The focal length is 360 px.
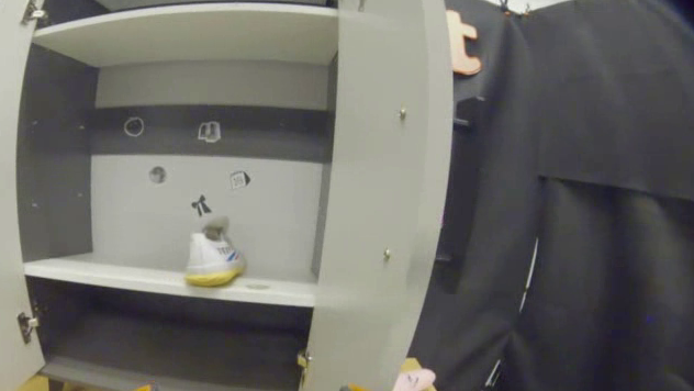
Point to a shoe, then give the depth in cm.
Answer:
(213, 259), 43.4 cm

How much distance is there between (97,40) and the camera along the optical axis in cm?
42.4

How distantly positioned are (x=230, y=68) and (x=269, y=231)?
395mm

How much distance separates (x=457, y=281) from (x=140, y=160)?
0.956m

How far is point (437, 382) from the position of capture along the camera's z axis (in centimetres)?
106.8

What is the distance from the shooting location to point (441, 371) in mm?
1065

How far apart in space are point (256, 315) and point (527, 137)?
3.372 feet

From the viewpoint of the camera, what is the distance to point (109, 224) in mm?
625

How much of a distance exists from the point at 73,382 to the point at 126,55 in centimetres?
69.1

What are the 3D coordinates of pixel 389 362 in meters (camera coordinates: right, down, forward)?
(0.031, 0.111, 0.190)

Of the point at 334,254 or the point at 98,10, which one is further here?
the point at 98,10

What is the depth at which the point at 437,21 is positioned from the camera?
0.588 ft

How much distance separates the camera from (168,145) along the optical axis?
0.640 m

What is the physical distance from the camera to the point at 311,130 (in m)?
0.696

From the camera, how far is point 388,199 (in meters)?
0.234

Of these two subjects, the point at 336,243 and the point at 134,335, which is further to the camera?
the point at 134,335

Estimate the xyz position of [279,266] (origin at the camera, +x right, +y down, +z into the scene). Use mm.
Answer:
(-141, 170, 716)

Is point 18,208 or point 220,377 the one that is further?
point 220,377
